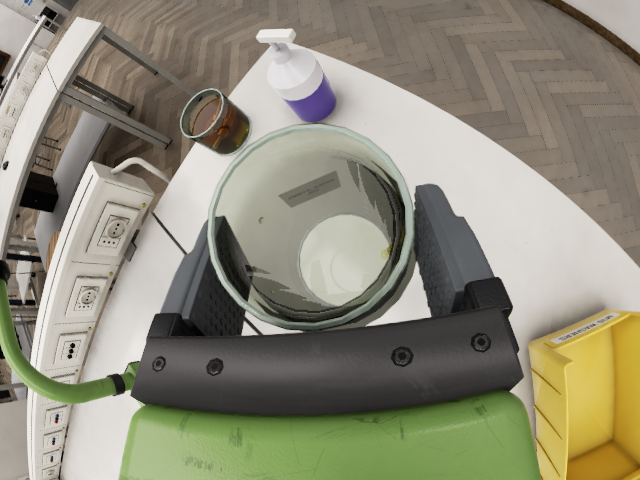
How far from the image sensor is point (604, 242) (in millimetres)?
293

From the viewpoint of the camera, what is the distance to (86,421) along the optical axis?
0.60m

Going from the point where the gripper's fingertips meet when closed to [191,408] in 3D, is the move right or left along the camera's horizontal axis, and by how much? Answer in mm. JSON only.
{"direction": "left", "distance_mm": 33}

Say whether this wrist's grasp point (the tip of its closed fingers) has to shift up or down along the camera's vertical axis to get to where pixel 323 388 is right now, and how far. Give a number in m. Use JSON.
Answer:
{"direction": "down", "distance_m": 0.033}

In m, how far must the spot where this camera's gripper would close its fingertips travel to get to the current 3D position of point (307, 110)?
0.34

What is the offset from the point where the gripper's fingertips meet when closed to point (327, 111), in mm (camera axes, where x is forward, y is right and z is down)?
(300, 9, -193)

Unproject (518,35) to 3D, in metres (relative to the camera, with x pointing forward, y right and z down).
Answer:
(1.150, 1.109, -1.142)

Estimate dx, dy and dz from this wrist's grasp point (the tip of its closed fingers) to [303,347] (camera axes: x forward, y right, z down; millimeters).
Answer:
(-66, -6, 27)

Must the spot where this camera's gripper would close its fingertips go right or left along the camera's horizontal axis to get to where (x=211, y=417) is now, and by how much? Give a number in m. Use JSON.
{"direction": "left", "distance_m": 0.026}

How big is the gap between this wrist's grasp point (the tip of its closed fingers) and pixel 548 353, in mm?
307

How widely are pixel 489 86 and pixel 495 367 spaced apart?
5.259 ft

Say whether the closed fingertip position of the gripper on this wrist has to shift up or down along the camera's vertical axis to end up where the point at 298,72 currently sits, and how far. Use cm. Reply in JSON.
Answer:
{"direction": "up", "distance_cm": 21.0}

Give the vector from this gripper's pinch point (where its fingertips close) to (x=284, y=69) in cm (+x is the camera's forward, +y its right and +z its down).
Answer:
(20.7, -4.7, -21.3)

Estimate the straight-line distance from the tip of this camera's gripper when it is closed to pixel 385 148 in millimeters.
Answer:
324

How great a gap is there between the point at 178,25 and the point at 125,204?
262.7cm

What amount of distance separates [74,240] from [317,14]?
189.7cm

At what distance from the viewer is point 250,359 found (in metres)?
0.07

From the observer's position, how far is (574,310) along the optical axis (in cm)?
30.1

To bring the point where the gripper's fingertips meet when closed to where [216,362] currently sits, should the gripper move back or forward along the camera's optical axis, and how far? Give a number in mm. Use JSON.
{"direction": "back", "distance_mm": 66}

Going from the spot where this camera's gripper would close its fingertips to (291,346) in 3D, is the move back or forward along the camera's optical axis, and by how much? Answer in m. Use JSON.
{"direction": "back", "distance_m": 0.066}
